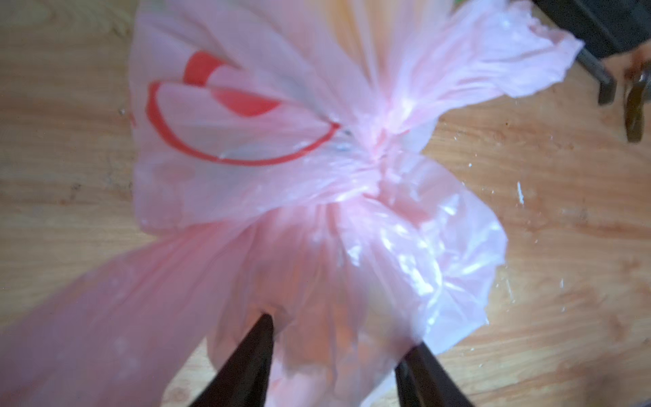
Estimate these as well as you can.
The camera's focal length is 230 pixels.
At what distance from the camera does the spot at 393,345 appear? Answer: Seen from the camera, the spot at 393,345 lies at a depth of 8.0 cm.
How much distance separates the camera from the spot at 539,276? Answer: Relative to the camera, the spot at 539,276 sits at a depth of 30.9 cm.
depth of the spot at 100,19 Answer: The range from the camera to the spot at 100,19 is 17.4 cm.
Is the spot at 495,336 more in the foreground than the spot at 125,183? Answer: No.
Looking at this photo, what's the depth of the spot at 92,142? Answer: The distance from the camera to the spot at 92,142 comes out to 16.9 cm.
